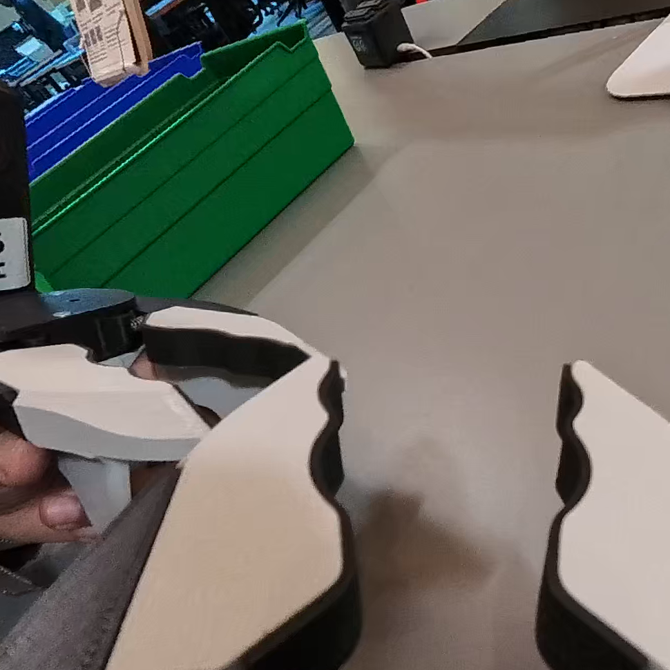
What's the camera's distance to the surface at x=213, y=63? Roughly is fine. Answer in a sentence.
Seen from the camera, the surface at x=213, y=63 lies at a depth of 66 centimetres.
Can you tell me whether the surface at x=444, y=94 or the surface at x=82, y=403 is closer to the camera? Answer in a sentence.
Comparing the surface at x=444, y=94 and the surface at x=82, y=403, the smaller distance from the camera belongs to the surface at x=82, y=403.
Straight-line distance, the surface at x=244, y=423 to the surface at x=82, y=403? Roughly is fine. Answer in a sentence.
The surface at x=244, y=423 and the surface at x=82, y=403 are 7 centimetres apart.
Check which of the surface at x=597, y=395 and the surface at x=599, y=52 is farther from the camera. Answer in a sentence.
From the camera's viewpoint, the farther of the surface at x=597, y=395 and the surface at x=599, y=52 is the surface at x=599, y=52.
